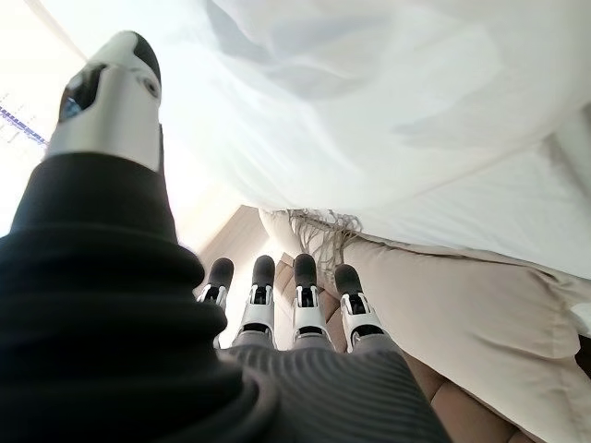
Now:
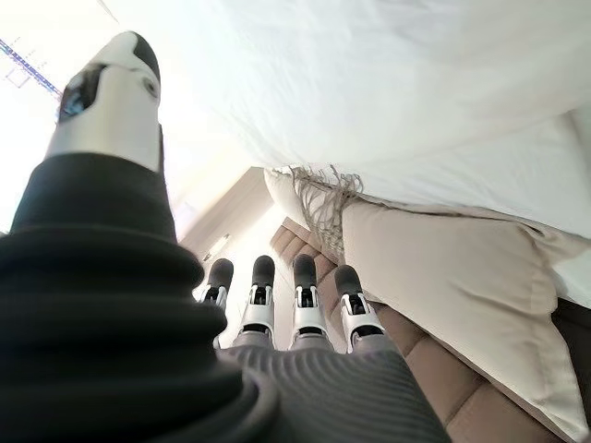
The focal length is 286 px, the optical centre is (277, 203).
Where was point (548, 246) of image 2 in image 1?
[564, 291]
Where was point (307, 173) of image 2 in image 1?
[303, 212]
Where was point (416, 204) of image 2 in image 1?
[418, 244]
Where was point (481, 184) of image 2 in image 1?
[485, 230]
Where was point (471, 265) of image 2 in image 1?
[486, 311]
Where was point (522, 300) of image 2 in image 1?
[543, 346]
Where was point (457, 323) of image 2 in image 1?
[479, 372]
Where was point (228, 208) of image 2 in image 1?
[224, 244]
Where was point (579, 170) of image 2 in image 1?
[586, 220]
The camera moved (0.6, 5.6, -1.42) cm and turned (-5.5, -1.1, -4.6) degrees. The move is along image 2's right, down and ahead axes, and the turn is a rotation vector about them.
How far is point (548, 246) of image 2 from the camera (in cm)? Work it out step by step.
Match in image 1: (564, 291)
Lens distortion: too large to triangulate
Depth: about 47.6 cm
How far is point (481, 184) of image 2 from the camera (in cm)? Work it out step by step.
Match in image 1: (485, 230)
Lens distortion: too large to triangulate
Depth: about 48.1 cm
